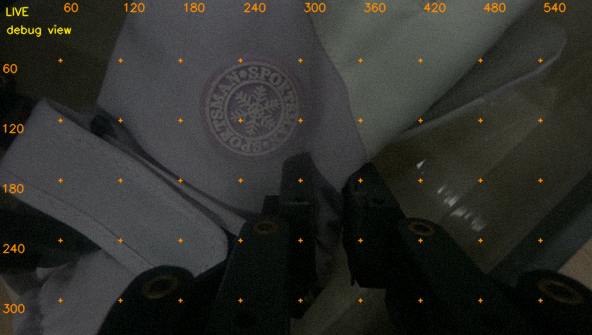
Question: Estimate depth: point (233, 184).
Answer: 96 mm

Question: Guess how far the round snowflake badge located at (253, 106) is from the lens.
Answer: 91 mm

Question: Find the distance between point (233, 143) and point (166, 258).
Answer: 39 mm

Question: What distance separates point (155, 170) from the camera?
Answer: 94 mm

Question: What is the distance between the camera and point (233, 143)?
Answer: 93 mm

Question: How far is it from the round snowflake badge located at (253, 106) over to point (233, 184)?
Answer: 25 mm

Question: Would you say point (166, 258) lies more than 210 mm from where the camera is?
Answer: no

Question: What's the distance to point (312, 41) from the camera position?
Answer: 88 mm

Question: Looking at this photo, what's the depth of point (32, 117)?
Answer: 83 mm

